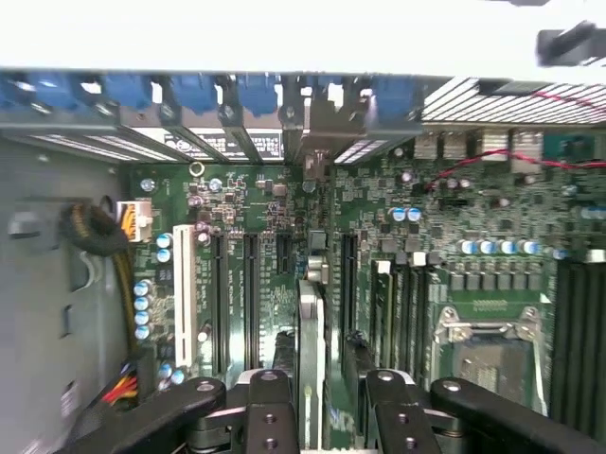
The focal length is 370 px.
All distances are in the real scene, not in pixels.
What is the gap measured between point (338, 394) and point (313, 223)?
0.373 ft

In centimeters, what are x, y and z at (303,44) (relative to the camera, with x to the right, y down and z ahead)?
(0.0, -4.2, 8.3)

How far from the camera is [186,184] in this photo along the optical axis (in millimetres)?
232

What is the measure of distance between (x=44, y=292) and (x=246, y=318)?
0.112m

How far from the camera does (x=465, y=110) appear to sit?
171 millimetres

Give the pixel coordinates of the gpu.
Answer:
(311, 355)

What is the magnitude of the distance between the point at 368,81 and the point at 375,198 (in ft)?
0.411

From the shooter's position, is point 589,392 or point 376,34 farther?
point 589,392

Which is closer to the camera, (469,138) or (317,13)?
(317,13)

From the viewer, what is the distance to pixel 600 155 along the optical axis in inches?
8.66

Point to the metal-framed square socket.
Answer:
[489,344]

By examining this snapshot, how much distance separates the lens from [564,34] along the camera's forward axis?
0.284ft

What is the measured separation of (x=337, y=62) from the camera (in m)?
0.084

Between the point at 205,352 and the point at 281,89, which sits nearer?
the point at 281,89

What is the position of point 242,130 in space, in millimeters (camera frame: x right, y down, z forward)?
(-21, -36, 132)

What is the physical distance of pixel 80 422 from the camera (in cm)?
18.0

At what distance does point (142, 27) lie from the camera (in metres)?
0.081

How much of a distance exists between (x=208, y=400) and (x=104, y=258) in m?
0.154

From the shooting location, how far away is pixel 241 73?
0.282 feet
